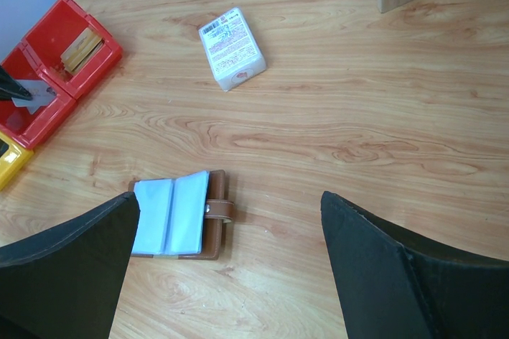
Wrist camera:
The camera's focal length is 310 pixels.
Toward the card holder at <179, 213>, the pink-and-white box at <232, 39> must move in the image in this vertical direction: down.
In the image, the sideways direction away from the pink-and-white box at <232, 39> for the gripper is left.
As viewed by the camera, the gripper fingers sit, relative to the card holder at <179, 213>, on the right.
